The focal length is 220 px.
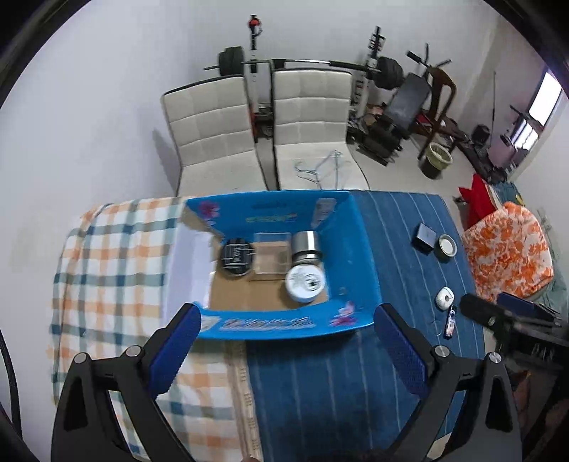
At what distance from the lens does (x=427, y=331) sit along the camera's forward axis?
0.381 m

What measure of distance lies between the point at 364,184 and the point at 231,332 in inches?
35.12

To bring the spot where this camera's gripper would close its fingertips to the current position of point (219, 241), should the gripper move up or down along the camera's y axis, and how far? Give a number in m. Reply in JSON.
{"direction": "up", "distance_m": 0.035}

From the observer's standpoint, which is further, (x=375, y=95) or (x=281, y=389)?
(x=375, y=95)

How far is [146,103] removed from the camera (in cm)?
77.1

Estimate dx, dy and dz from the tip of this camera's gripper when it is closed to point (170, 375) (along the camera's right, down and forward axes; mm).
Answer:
(-49, 23, -60)

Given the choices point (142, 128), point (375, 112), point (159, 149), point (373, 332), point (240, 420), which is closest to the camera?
point (240, 420)

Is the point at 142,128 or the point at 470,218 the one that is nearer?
the point at 142,128

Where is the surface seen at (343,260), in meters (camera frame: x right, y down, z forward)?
(0.109, 0.036, 0.397)

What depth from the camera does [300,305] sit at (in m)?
0.409

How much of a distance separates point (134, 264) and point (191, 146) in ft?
2.449

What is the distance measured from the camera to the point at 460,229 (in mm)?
1383

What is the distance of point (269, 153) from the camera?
164.7 cm

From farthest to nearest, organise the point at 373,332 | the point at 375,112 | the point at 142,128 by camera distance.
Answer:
the point at 375,112, the point at 142,128, the point at 373,332

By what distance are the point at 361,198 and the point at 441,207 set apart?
11.25 inches

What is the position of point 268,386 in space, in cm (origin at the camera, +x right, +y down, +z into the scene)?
(-3.2, 26.9, 33.7)

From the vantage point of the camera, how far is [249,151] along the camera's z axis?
41.67 inches

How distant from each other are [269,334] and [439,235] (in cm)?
51.2

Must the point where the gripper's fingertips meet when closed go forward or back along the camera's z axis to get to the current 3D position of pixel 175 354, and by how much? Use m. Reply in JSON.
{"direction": "back", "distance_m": 0.052}

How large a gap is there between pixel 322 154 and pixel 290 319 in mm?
916

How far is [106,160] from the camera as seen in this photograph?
0.582 m

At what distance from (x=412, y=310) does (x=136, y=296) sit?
0.624 m

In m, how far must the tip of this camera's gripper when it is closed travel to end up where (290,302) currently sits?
0.295

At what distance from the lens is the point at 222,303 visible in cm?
40.8

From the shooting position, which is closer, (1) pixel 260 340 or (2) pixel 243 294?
(1) pixel 260 340

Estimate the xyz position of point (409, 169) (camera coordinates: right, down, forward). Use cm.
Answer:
(111.8, -64.9, 165.9)

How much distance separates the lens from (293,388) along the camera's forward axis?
1.103 feet
